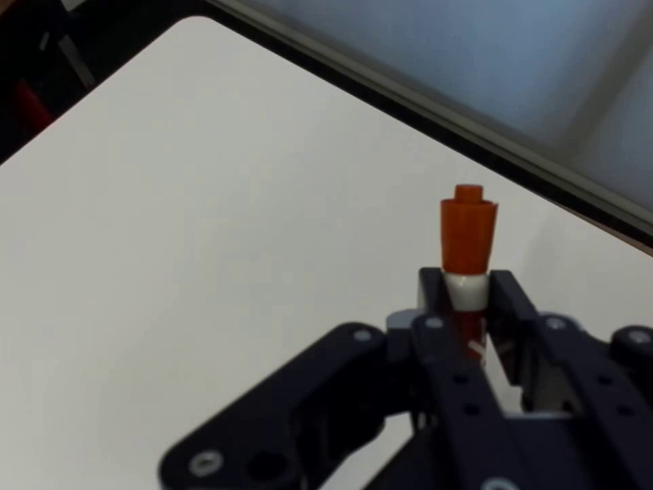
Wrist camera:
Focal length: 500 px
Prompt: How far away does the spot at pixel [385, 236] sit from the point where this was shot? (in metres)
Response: 0.304 m

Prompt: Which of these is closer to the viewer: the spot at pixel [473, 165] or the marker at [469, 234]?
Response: The marker at [469, 234]

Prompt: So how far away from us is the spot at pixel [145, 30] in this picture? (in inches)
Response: 50.5 in

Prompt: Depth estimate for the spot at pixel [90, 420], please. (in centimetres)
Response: 26.1 cm

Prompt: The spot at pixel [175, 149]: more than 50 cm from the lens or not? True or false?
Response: False

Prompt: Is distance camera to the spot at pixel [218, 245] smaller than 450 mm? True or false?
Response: True

